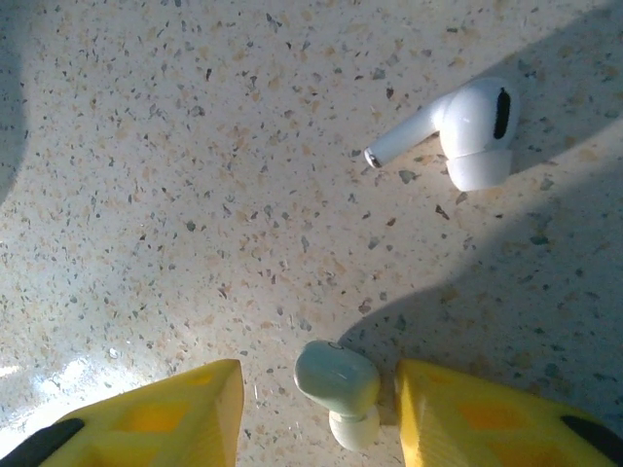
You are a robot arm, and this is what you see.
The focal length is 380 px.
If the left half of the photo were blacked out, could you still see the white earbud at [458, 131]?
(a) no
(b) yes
b

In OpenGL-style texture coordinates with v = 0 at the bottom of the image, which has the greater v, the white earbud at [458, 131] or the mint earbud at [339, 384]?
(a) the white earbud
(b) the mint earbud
a

